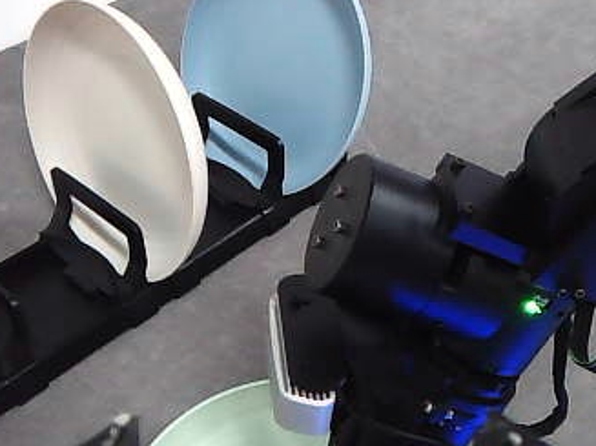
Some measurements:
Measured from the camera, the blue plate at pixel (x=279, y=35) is 0.686 m away.
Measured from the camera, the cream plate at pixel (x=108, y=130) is 0.620 m away.
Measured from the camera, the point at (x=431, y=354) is 0.341 m away.
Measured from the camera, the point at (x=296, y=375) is 0.342 m away.
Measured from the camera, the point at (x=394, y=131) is 0.768 m away.
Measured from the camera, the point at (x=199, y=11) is 0.709 m away.
